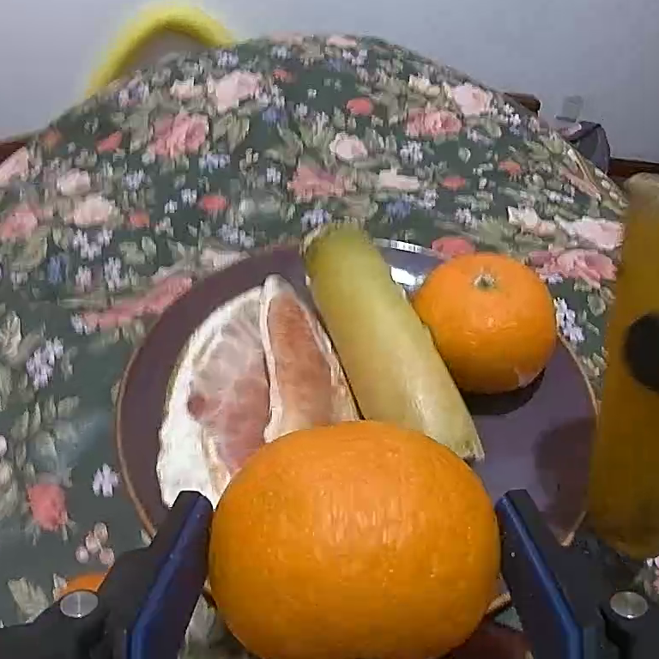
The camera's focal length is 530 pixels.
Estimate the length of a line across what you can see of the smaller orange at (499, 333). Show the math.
Real span: about 6.2 cm
Edge pixels: (456, 254), (528, 386)
Apparent span = sqrt((528 - 456)^2 + (386 - 254)^2) = 150 px
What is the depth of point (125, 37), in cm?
105.9
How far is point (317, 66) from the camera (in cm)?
50.9
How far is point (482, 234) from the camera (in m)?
0.344
